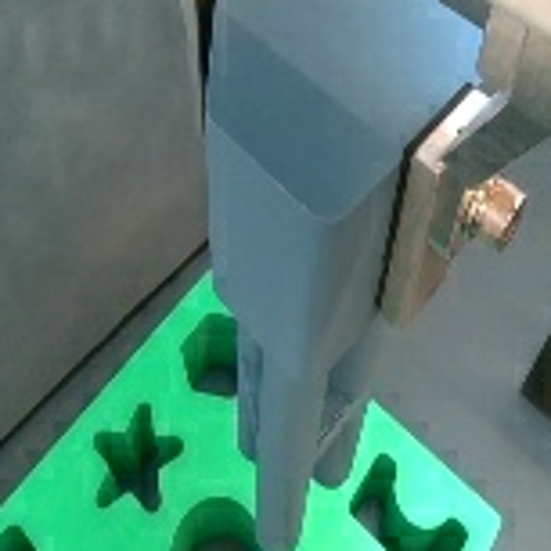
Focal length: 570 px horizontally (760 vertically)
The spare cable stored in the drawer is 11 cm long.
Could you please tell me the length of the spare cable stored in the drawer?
The spare cable is 11 cm long.

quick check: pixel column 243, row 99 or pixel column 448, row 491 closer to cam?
Pixel column 243, row 99

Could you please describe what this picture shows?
A blue-grey object with narrow prongs is held beside a metal gripper part with a brass-coloured screw, above a bright green board with shaped holes, including a star.

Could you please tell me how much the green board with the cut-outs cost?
I'm sorry, but the photo doesn't show what it cost.

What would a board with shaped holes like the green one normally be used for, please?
Fitting matching shaped pieces into it

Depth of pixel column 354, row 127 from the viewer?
Roughly 4.6 in

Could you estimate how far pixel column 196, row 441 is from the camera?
Roughly 13.6 in

